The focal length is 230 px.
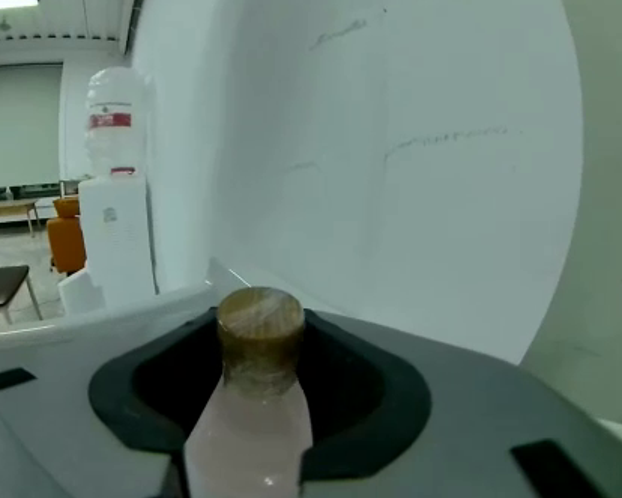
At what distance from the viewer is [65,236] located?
1.019m

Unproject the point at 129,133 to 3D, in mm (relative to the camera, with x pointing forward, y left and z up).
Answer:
(655, 734, 451)

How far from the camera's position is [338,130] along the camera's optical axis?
136 mm

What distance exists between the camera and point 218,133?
0.819 feet

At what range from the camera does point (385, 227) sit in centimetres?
13.3

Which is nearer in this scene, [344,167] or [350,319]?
[344,167]

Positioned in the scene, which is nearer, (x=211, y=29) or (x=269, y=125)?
(x=269, y=125)

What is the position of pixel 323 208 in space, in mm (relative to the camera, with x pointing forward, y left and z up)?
(161, -9, 28)

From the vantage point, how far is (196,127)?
0.992 ft

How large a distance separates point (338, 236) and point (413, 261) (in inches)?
2.02

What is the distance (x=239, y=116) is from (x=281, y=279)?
178 mm

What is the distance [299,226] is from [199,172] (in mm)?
238

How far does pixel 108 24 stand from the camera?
123.9 cm

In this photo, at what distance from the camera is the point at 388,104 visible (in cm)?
11.1

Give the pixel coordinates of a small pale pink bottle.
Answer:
[256, 428]

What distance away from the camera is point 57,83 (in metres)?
1.254

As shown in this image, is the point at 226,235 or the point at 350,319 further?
the point at 226,235

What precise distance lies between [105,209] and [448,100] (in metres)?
1.044
